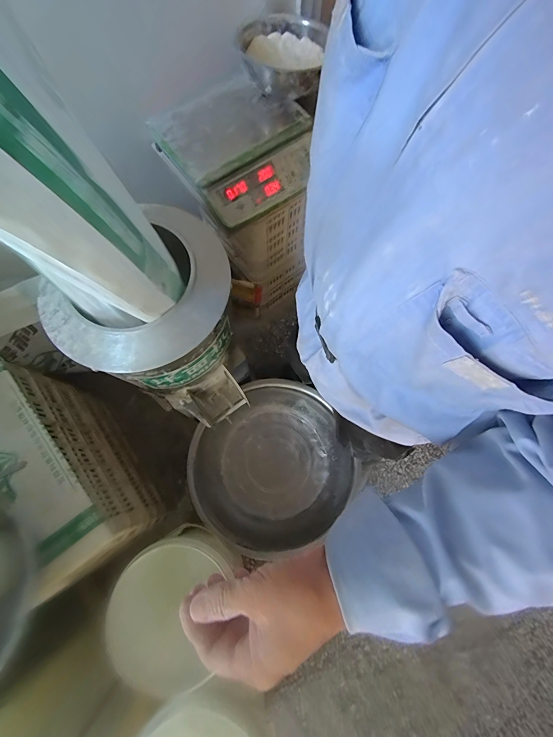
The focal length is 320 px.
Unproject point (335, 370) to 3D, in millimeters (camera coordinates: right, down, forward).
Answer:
(81, 3, 440)

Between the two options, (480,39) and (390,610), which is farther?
(390,610)

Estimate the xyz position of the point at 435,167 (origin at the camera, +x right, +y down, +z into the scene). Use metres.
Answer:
(0.072, -0.092, 0.148)

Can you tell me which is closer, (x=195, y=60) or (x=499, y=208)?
(x=499, y=208)

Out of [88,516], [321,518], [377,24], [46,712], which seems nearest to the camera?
[377,24]

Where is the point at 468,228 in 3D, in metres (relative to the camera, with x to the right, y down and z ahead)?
(0.086, -0.063, 0.145)

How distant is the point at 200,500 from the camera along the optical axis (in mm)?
1016

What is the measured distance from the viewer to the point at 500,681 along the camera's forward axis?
1.018 meters

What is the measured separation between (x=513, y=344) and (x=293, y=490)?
3.790 feet

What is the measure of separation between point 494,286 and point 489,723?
1.483m

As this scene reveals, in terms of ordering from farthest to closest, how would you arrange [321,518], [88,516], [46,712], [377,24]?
[321,518], [46,712], [88,516], [377,24]

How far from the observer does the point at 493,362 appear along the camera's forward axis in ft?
0.591

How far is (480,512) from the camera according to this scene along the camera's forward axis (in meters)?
0.221

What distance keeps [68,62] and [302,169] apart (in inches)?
19.42

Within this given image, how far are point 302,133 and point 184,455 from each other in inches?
43.38

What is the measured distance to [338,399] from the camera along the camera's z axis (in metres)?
0.492

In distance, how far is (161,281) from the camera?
50.4 centimetres

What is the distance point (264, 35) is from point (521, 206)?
0.989m

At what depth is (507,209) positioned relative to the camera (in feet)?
0.423

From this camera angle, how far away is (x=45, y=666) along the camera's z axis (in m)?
0.799

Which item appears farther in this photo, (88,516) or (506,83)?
(88,516)

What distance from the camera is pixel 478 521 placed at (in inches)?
8.58

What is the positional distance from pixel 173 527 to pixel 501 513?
46.13 inches
